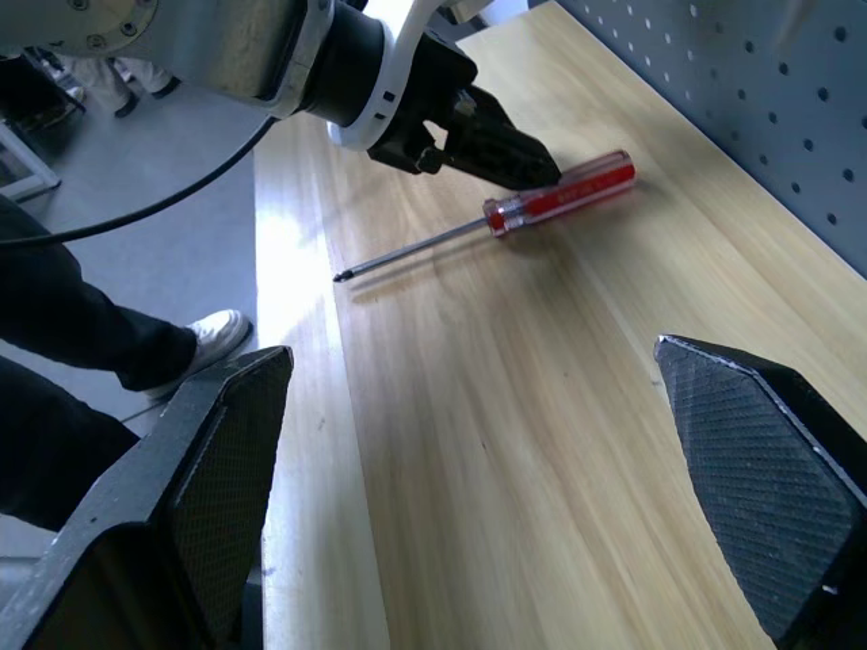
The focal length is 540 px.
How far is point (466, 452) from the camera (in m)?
0.234
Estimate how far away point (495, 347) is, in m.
0.261
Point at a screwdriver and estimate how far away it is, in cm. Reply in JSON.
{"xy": [603, 176], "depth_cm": 29.4}
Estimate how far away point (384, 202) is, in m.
0.355
